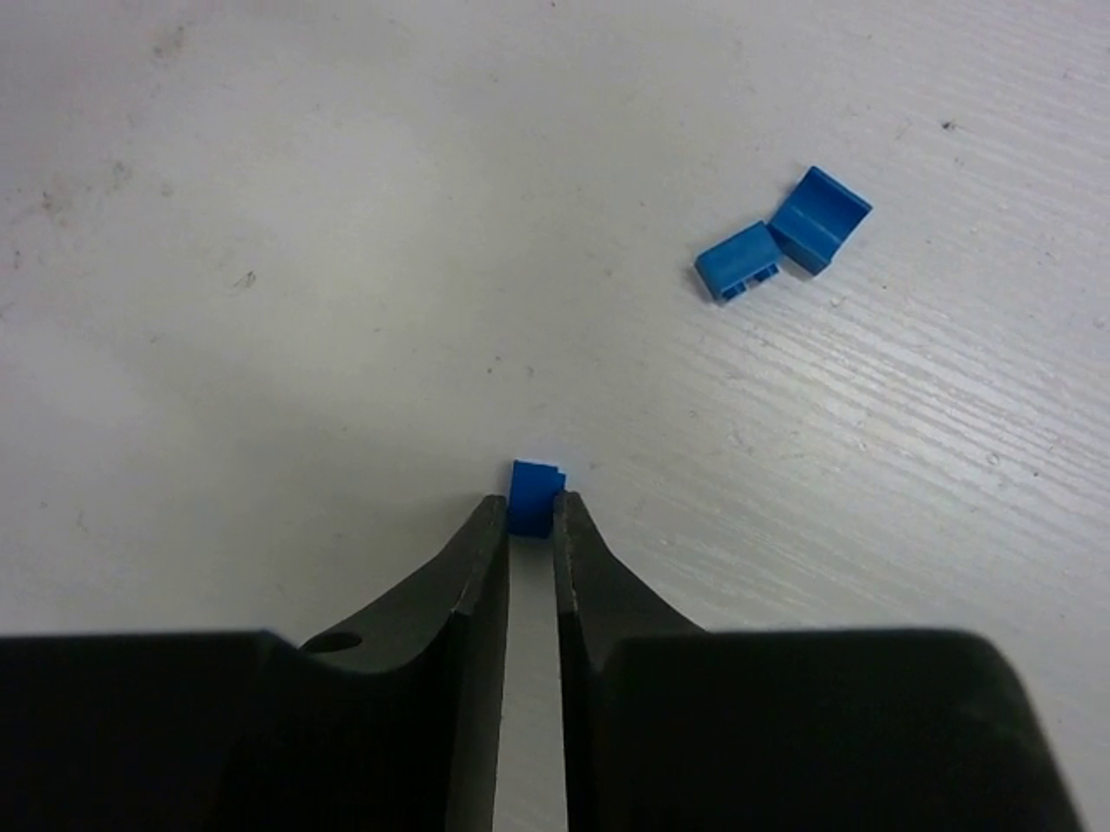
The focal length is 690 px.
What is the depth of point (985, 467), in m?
0.145
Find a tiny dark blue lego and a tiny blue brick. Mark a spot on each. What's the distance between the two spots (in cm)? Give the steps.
Tiny dark blue lego: at (737, 264), depth ≈ 14.5 cm
Tiny blue brick: at (822, 212), depth ≈ 14.6 cm
Difference across the image ≈ 2.2 cm
Depth difference = 14.6 − 14.5 = 0.1 cm
Straight-line distance = √(difference across the image² + depth difference²) = √(2.2² + 0.1²) = 2.2 cm
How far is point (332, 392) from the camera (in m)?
0.158
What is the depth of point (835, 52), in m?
0.151
